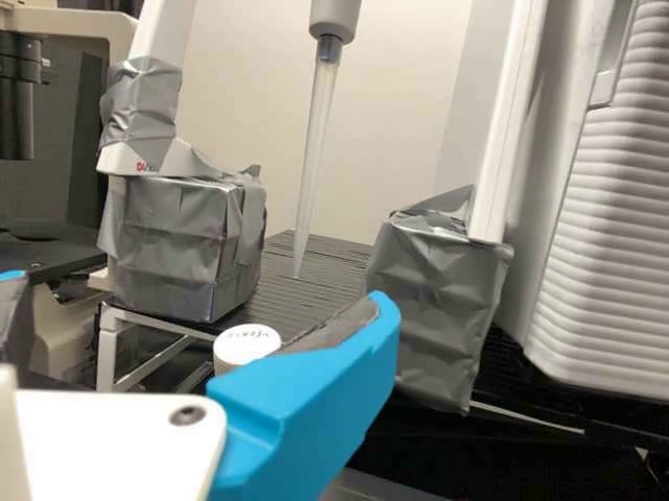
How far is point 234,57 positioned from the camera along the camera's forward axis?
0.887 m

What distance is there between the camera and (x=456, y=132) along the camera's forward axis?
49.5cm

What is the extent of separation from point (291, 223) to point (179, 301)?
0.552 meters

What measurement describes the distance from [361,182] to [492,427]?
481 mm

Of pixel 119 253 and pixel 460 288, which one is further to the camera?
pixel 119 253

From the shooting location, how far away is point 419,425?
1.766 ft

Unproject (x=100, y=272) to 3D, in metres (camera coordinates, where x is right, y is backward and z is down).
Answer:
(-0.207, -0.408, 0.019)

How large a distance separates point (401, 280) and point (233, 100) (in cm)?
72.1

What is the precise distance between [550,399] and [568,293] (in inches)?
4.40

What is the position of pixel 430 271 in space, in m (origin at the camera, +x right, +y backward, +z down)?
(0.062, -0.295, 0.013)

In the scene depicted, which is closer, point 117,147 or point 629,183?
point 629,183

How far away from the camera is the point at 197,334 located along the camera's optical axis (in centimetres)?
37.1

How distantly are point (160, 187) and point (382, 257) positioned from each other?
18.4 cm

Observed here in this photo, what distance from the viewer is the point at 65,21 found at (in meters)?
0.383

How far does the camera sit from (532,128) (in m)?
0.345

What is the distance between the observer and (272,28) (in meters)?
0.855

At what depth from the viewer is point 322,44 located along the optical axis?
0.296 m

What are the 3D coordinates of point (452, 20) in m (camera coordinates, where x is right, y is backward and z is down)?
(0.197, -0.772, -0.388)

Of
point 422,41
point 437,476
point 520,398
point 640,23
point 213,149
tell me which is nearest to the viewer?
point 640,23

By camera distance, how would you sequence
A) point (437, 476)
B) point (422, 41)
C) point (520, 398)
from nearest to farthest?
point (520, 398)
point (437, 476)
point (422, 41)

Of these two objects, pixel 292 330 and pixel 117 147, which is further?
pixel 292 330

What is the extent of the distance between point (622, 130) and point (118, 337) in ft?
1.315

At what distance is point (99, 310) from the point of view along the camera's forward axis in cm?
39.0
